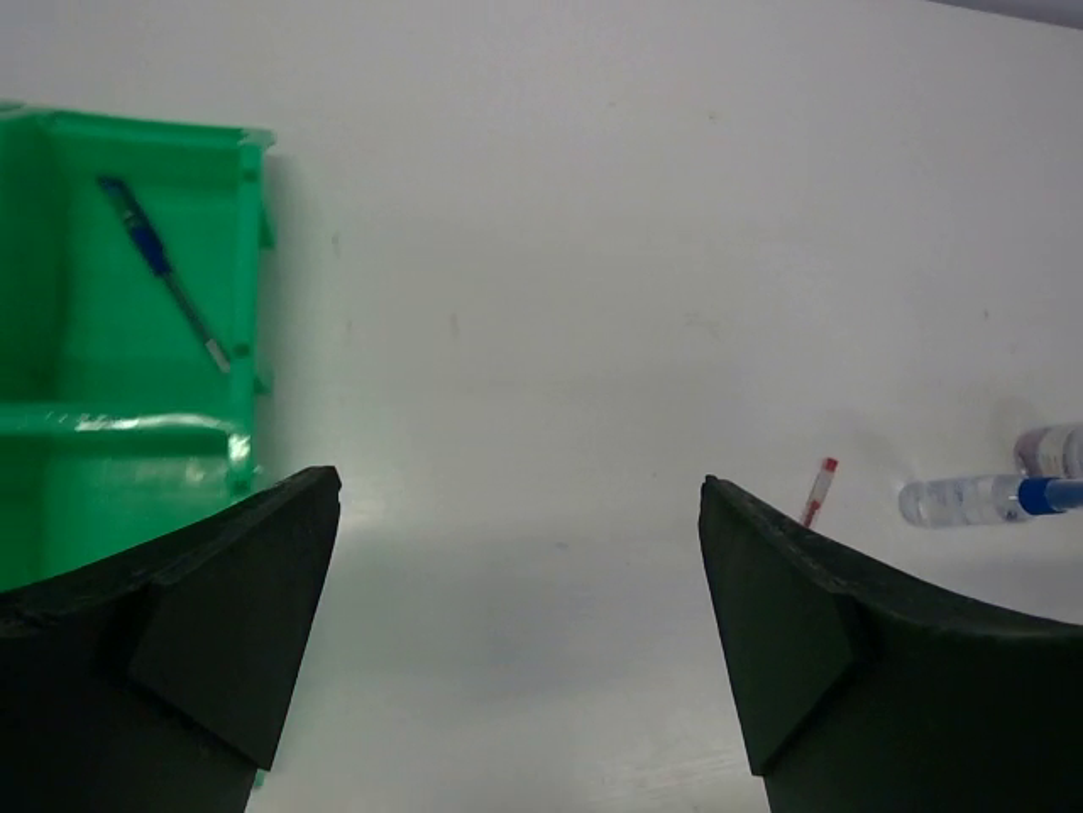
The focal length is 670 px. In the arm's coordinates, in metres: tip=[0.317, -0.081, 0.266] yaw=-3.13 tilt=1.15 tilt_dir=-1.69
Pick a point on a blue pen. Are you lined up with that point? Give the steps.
Blue pen: at (137, 224)
Going straight down, the gripper lands at: (408, 543)
Offset right in the image ≈ -0.161 m
Offset up in the image ≈ 0.170 m
Image right, in the arm's axes = (cos(yaw), sin(yaw)) = (cos(-3.13), sin(-3.13)) = (-1.000, -0.012)
Image up, in the arm's axes = (-sin(yaw), cos(yaw)) = (0.012, -1.000)
Move = offset right × image right + offset up × image up = -0.161 × (-1.000, -0.012) + 0.170 × (0.012, -1.000) = (0.163, -0.168) m
New position = tip + move = (0.317, -0.081) + (0.163, -0.168) = (0.480, -0.249) m
Distance to move = √(0.163² + (-0.168)²) = 0.234 m
Lined up (within 0.02 m)? 0.234 ≥ 0.02, so no
